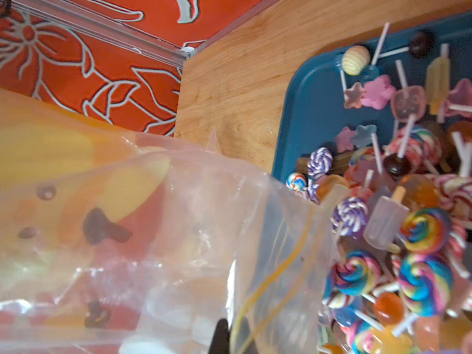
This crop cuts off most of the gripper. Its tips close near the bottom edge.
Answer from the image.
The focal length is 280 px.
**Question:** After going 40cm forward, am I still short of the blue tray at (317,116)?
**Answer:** no

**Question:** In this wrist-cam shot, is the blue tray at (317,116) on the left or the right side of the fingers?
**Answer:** Hmm, right.

